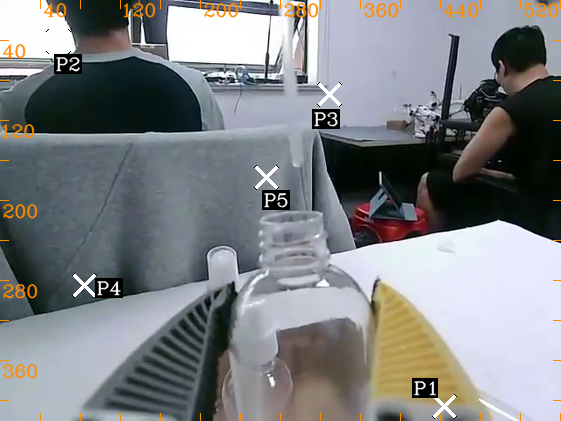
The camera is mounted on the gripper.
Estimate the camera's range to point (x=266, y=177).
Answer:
54.0 cm
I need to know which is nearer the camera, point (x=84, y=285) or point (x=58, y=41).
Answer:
point (x=84, y=285)
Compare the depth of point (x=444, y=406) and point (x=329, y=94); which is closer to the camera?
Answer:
point (x=444, y=406)
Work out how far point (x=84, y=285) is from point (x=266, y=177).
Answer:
26.2 cm
